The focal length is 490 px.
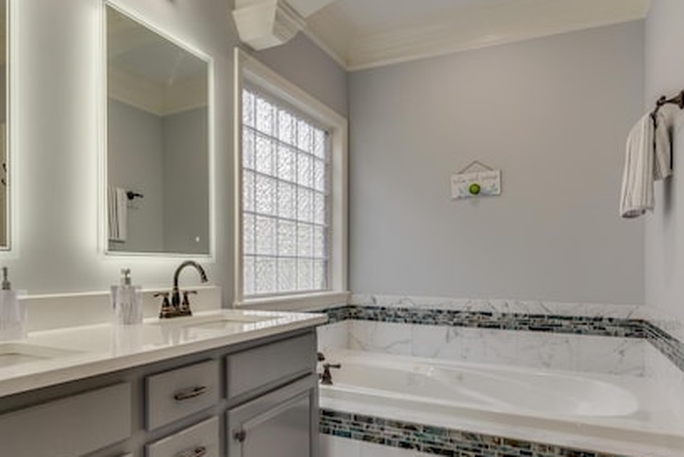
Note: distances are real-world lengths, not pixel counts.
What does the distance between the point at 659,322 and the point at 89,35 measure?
9.11ft

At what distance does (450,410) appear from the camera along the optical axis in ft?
6.83

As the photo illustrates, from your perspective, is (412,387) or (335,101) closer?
(412,387)

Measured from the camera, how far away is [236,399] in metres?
1.40

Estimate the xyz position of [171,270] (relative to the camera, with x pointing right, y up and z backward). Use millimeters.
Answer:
(-732, -181, -2022)

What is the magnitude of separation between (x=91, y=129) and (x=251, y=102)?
4.09ft

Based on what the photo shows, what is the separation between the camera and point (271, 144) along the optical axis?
300cm

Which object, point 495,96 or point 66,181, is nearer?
point 66,181

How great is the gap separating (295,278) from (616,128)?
208 centimetres

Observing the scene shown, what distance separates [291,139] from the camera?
3.22m

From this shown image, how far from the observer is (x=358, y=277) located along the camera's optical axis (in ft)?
11.6

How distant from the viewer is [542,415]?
2.00m

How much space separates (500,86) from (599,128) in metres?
0.63

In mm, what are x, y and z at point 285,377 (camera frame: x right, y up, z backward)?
(-202, -523, -1656)

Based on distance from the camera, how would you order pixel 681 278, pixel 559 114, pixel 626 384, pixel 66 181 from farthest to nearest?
1. pixel 559 114
2. pixel 626 384
3. pixel 681 278
4. pixel 66 181

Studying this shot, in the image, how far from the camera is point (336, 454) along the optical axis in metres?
2.17

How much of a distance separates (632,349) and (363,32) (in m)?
2.61

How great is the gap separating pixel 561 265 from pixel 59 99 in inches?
108

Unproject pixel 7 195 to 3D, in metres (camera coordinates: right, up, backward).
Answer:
(-1.00, 0.10, -1.40)

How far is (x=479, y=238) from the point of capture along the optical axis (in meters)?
3.22

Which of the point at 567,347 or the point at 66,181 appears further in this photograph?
the point at 567,347

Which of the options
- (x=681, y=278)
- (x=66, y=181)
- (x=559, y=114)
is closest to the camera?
(x=66, y=181)

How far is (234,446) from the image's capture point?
1372 mm
